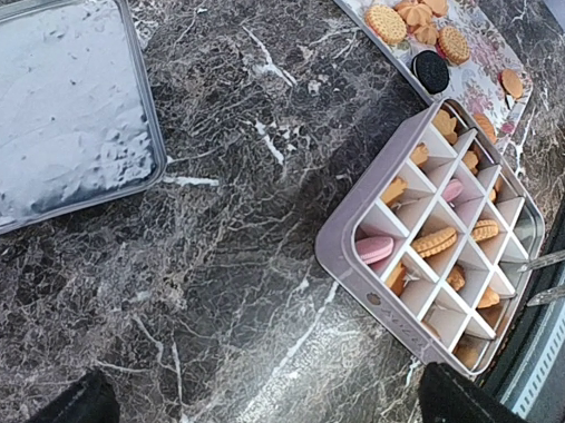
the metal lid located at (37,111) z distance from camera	237 millimeters
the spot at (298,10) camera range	332 millimeters
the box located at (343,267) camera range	272 millimeters
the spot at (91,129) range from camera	250 millimeters
